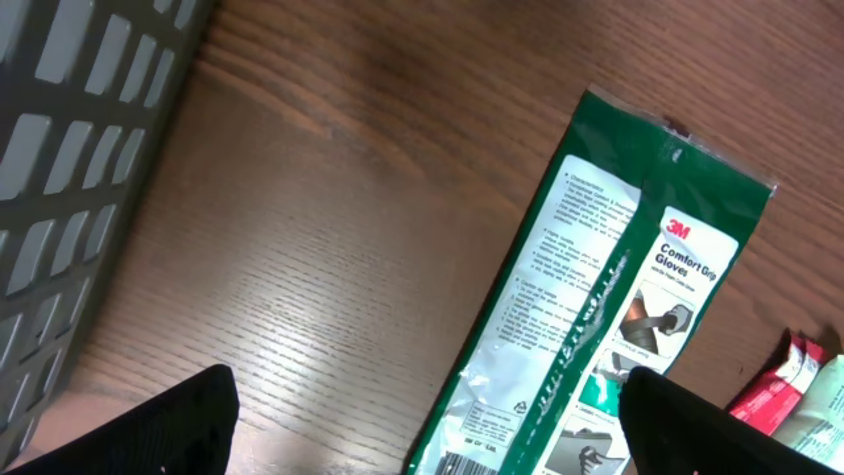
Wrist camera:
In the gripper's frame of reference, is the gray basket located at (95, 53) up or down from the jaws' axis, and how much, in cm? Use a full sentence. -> In gripper coordinates, the vertical correction needed to align with the gray basket located at (95, 53) is 6.6 centimetres up.
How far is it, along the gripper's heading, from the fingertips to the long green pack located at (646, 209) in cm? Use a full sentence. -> Along the tool axis, the long green pack sits beyond the tool tip by 16.5 centimetres.
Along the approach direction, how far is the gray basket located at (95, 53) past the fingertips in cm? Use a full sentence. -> Projected onto the approach axis, the distance from the fingertips to the gray basket comes to 7.6 centimetres.
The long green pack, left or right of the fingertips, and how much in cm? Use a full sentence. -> For the fingers to line up with the long green pack, the hand should shift 13.2 centimetres right.
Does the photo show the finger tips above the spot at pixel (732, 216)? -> No.
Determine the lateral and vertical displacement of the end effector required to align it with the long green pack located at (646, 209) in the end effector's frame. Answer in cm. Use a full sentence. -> Aligning the claw with the long green pack located at (646, 209) in the tool frame takes 13.2 centimetres right and 2.3 centimetres down.
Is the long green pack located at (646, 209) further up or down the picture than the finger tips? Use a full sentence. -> The long green pack located at (646, 209) is further up in the picture.
